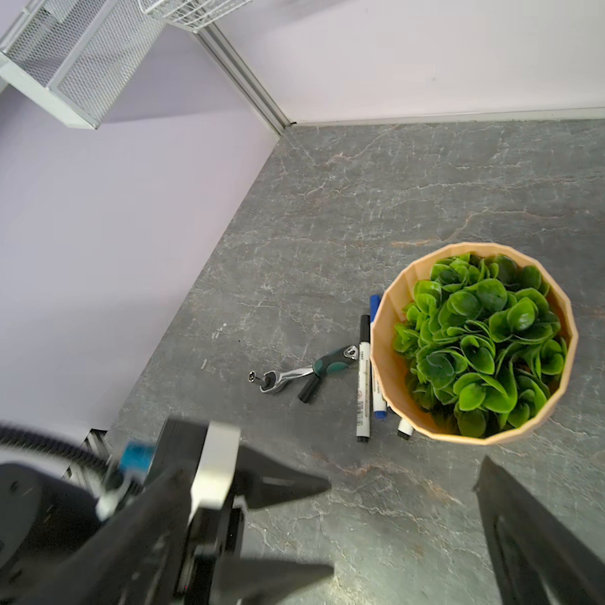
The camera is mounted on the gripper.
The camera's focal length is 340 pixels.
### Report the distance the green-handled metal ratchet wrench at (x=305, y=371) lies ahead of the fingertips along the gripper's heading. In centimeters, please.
29.1 centimeters from the fingertips.

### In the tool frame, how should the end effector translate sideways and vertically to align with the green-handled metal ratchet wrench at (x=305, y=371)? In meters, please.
Shift 0.033 meters to the left and 0.200 meters down.

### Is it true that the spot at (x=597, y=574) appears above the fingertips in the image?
No.

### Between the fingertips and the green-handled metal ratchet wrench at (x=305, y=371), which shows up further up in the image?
The green-handled metal ratchet wrench at (x=305, y=371) is further up in the image.

